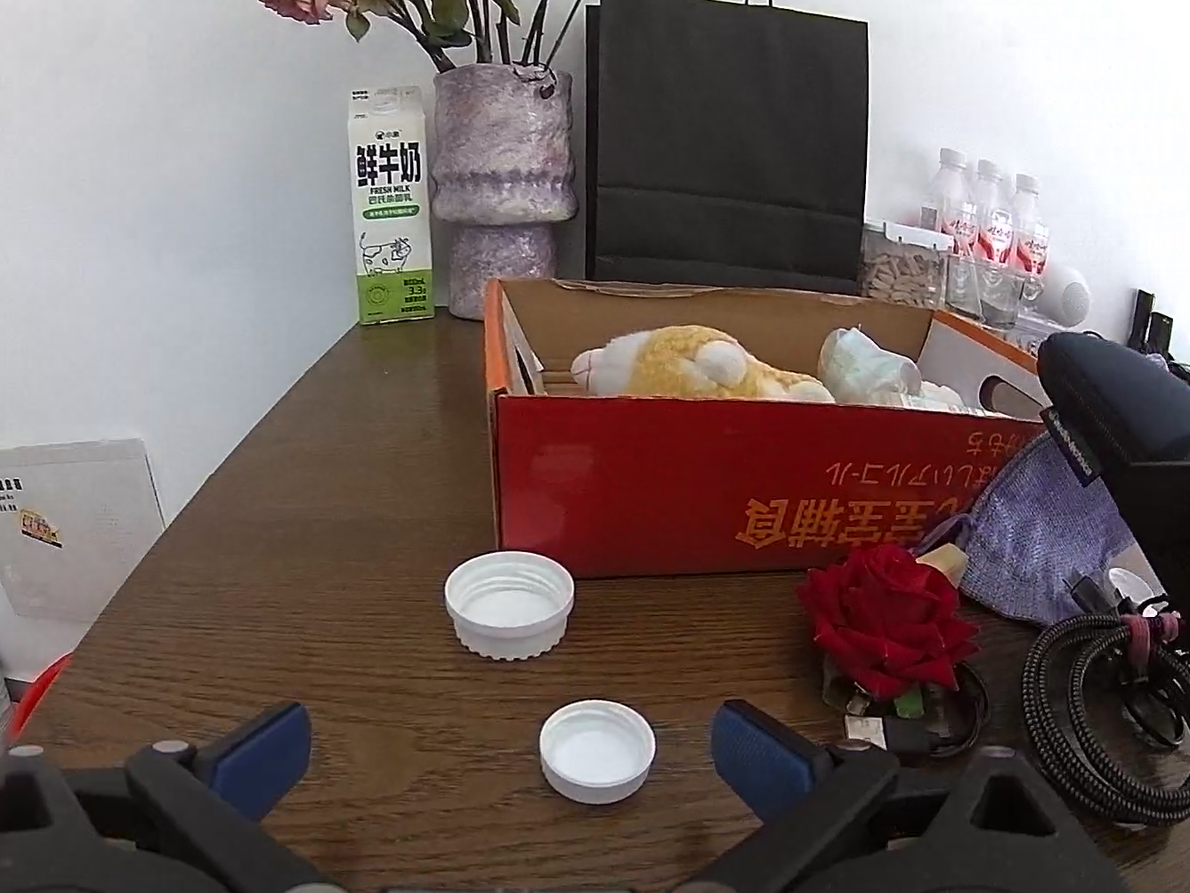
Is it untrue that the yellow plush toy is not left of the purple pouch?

Yes

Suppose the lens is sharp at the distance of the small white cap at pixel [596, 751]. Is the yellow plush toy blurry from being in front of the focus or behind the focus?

Behind the focus

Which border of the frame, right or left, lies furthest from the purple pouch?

Left

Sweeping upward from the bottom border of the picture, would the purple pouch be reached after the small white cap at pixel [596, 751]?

Yes

